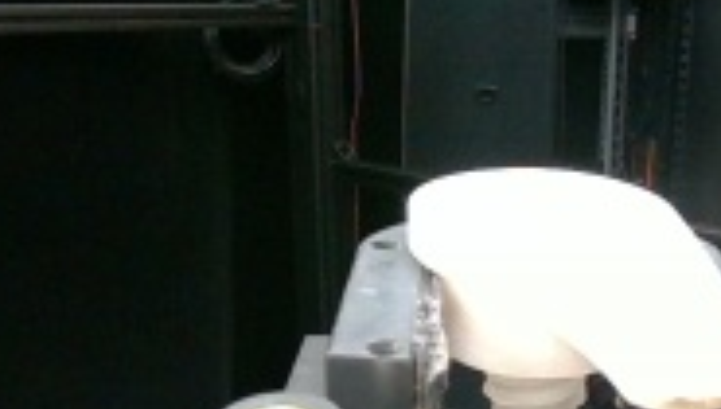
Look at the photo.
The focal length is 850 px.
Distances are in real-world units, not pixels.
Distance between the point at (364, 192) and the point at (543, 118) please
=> 39.1cm
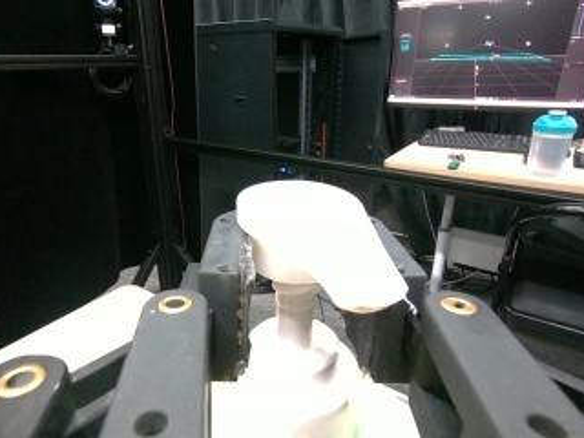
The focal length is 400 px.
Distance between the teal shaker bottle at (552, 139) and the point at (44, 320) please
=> 168.6cm
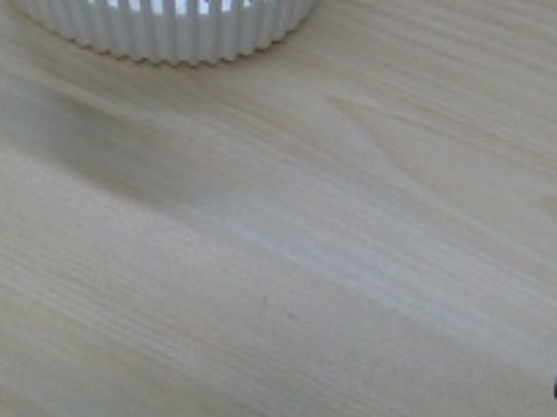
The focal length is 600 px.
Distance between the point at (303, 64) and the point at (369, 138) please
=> 4.3cm
